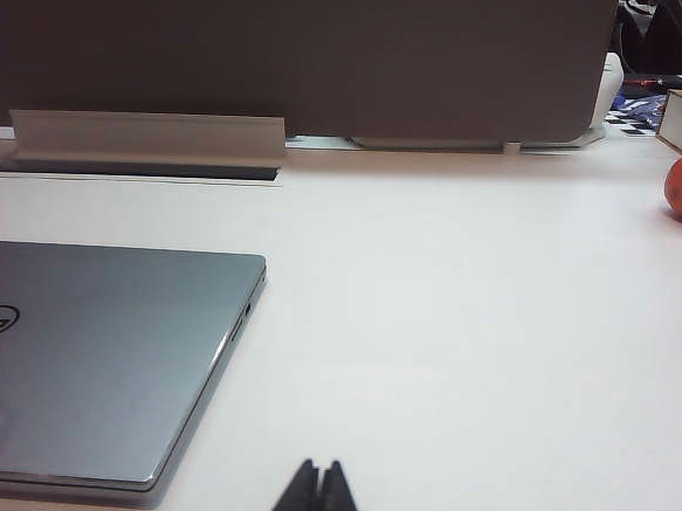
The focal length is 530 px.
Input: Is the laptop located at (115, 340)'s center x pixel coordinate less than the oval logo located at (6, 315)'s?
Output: No
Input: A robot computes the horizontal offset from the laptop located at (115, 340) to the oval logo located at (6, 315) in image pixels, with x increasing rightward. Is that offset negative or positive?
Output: Negative
